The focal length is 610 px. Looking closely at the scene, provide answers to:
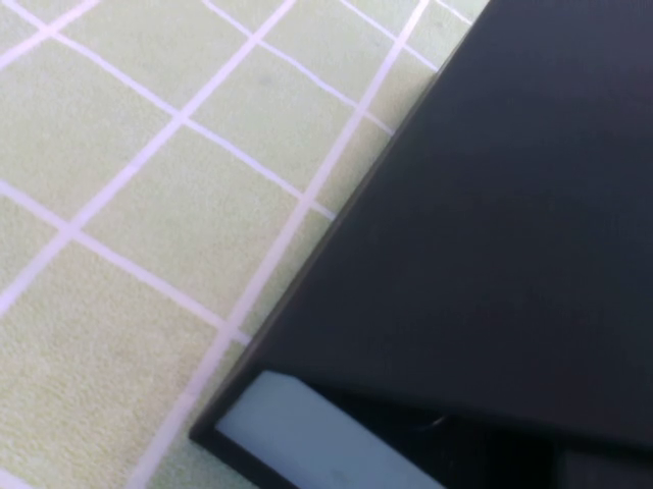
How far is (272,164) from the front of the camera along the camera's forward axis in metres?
0.17

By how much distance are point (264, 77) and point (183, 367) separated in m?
0.10

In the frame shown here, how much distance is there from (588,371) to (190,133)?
0.374ft

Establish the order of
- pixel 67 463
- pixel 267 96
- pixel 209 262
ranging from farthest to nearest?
pixel 267 96 → pixel 209 262 → pixel 67 463

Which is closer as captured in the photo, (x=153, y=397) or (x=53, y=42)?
(x=153, y=397)

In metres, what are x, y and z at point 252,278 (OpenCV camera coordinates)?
(-0.016, 0.006, 0.144)

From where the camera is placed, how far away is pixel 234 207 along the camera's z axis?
15.3 cm

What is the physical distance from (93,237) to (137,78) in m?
0.05

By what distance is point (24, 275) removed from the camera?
0.12 metres

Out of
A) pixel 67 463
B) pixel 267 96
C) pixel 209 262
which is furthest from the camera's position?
pixel 267 96

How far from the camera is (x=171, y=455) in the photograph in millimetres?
115

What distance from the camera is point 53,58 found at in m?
0.15

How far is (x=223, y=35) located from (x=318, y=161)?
0.05 meters

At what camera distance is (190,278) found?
13.7cm

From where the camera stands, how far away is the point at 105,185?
0.14m

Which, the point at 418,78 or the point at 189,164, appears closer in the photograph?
the point at 189,164

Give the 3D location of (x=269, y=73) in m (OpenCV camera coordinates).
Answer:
(-0.016, -0.054, 0.186)

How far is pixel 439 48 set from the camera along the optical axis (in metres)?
0.23

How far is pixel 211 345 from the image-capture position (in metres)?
0.13

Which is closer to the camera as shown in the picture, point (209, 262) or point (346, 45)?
point (209, 262)

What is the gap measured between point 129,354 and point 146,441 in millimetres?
18

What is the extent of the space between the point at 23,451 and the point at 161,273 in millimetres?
44

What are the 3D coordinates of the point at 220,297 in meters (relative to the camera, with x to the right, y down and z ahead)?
(-0.023, 0.010, 0.137)
